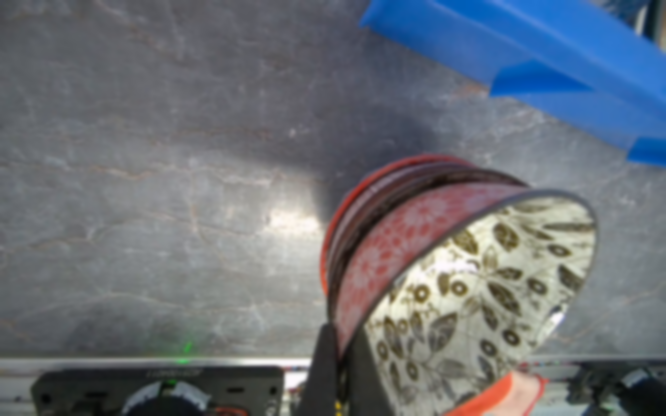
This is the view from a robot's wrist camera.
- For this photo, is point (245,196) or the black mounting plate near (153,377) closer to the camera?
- Point (245,196)
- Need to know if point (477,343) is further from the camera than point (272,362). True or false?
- False
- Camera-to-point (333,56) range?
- 5.9 inches
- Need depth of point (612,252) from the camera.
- 10.1 inches
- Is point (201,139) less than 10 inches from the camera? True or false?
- True
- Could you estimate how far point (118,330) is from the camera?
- 7.6 inches
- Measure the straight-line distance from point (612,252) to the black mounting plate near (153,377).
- 18.6 inches
